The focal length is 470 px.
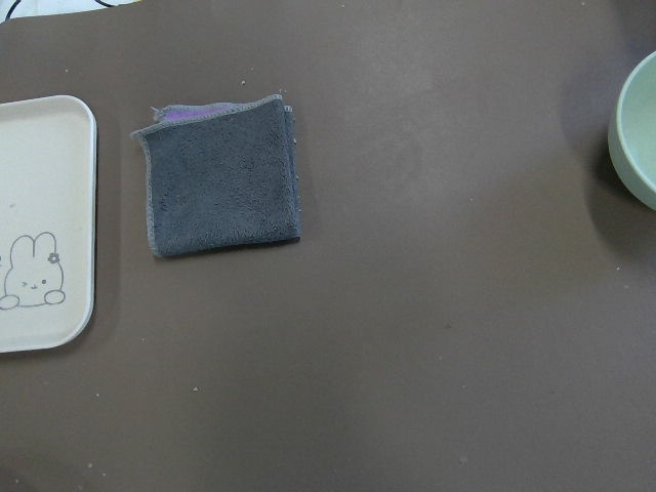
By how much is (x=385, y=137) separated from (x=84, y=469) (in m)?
0.35

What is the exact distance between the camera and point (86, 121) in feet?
1.39

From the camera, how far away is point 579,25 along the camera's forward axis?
40.0 cm

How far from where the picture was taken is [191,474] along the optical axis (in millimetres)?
353

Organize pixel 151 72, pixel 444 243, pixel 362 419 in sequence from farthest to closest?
pixel 151 72 → pixel 444 243 → pixel 362 419

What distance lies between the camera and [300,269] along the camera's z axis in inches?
14.92

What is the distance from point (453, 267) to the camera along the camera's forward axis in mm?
366

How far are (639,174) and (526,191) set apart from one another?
80 mm

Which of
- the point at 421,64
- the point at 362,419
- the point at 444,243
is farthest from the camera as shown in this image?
the point at 421,64

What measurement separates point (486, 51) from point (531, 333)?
23.7 centimetres

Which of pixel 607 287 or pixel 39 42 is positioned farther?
pixel 39 42

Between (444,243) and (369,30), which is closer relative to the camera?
(444,243)

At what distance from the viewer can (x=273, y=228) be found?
1.234ft

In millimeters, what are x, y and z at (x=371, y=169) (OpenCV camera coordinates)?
(35, -62, 391)

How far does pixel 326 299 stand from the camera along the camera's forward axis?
0.37m

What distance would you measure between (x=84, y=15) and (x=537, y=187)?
1.461 ft

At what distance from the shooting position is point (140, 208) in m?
0.41

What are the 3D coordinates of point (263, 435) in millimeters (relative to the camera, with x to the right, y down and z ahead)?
(-49, 142, 354)

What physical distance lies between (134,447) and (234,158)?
240 millimetres

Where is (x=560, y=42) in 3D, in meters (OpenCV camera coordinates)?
(0.194, -0.170, 0.398)

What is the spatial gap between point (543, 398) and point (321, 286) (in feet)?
0.59

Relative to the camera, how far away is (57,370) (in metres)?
0.38

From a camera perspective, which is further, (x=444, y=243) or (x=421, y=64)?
(x=421, y=64)
